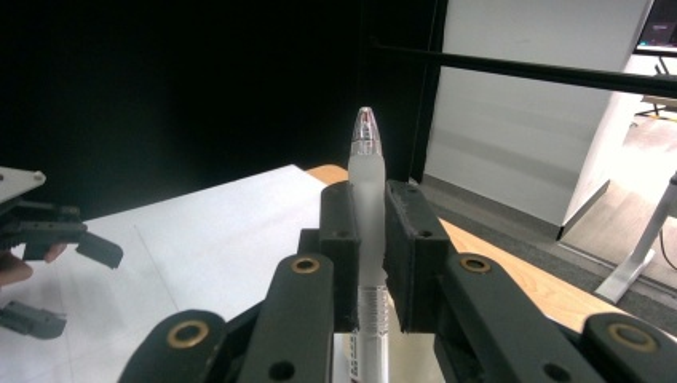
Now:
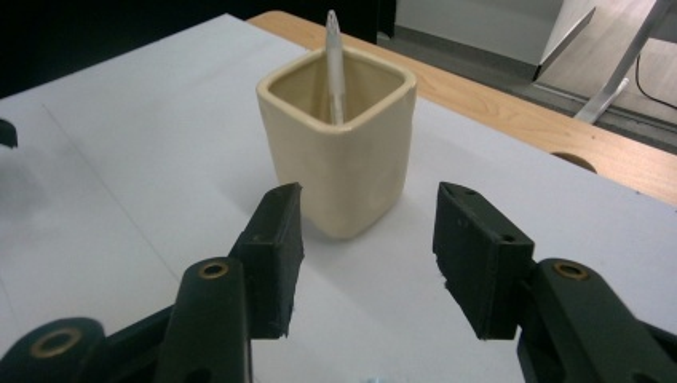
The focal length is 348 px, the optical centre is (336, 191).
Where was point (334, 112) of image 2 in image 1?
hidden
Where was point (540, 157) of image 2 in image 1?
hidden
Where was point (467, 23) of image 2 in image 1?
[490, 180]
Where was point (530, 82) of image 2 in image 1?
[554, 241]
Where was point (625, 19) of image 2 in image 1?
[639, 193]
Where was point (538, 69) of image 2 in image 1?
[561, 230]
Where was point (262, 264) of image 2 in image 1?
on the gripper
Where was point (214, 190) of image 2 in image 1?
hidden
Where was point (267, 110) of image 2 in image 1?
hidden
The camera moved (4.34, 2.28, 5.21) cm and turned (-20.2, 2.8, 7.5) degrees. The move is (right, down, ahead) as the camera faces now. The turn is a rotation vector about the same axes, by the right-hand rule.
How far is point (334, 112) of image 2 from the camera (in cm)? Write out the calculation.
In image 1: hidden, so can't triangulate
Depth ≈ 24.7 cm
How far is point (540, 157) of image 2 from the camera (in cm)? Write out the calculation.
In image 1: hidden, so can't triangulate
Depth ≈ 30.9 cm
